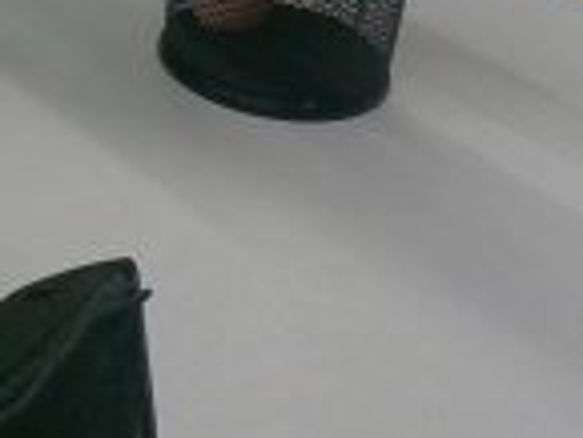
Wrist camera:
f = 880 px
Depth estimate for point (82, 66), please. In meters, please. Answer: 0.309 m.
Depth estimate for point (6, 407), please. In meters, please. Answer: 0.070 m.
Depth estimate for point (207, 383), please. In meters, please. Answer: 0.199 m.
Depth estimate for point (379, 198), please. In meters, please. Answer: 0.271 m.
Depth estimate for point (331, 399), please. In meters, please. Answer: 0.199 m.
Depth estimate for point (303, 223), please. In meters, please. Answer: 0.255 m.
